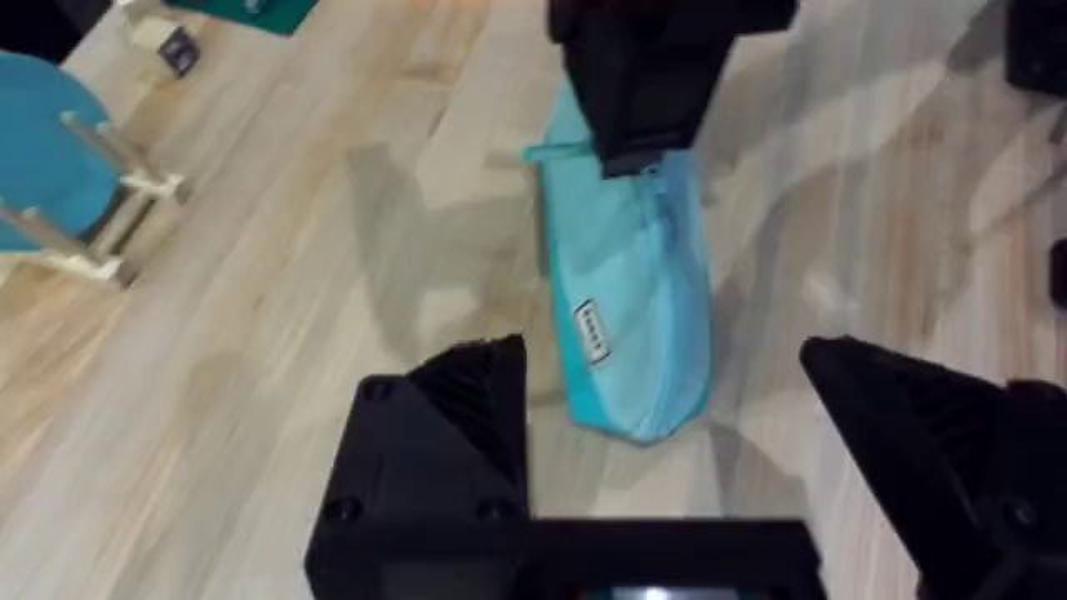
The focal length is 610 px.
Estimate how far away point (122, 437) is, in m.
0.353
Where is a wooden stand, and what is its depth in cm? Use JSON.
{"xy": [154, 190], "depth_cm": 41.1}
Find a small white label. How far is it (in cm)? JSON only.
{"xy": [587, 317], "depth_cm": 32.5}
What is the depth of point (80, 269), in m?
0.382
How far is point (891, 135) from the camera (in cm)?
41.8
